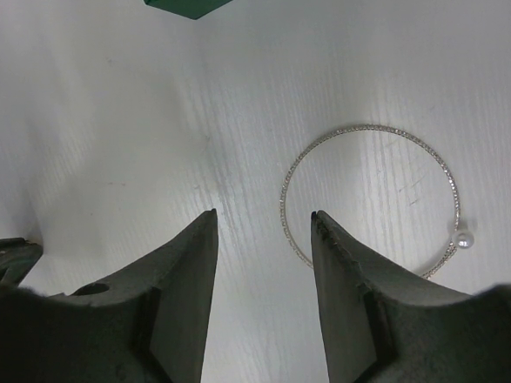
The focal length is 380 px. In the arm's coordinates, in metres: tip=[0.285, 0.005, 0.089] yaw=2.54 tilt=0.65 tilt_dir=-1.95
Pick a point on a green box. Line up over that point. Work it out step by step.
Green box: at (183, 3)
Spot straight below the gripper: (287, 169)
Error right in the picture ~ -0.046 m
Error up in the picture ~ 0.088 m
Picture right, in the arm's axes = (cos(yaw), sin(yaw)) = (cos(2.54), sin(2.54)) = (-0.824, 0.566)
Picture up, in the arm's axes = (-sin(yaw), cos(yaw)) = (-0.566, -0.824)
Move = error right * picture right + error up * picture up = -0.046 * (-0.824, 0.566) + 0.088 * (-0.566, -0.824) = (-0.012, -0.099) m
New position = tip + move = (0.285, 0.005) + (-0.012, -0.099) = (0.273, -0.094) m
Length of the move = sqrt((-0.012)**2 + (-0.099)**2) = 0.100 m
Lined up already (within 0.02 m)? 0.100 >= 0.02, so no
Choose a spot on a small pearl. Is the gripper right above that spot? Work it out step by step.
Small pearl: at (462, 238)
Spot straight below the gripper: (287, 169)
Error right in the picture ~ 0.104 m
Error up in the picture ~ -0.038 m
Picture right, in the arm's axes = (cos(yaw), sin(yaw)) = (cos(2.54), sin(2.54)) = (-0.824, 0.566)
Picture up, in the arm's axes = (-sin(yaw), cos(yaw)) = (-0.566, -0.824)
Move = error right * picture right + error up * picture up = 0.104 * (-0.824, 0.566) + (-0.038) * (-0.566, -0.824) = (-0.064, 0.090) m
New position = tip + move = (0.285, 0.005) + (-0.064, 0.090) = (0.221, 0.095) m
Length of the move = sqrt((-0.064)**2 + 0.090**2) = 0.110 m
Lined up (within 0.02 m)? 0.110 >= 0.02, so no
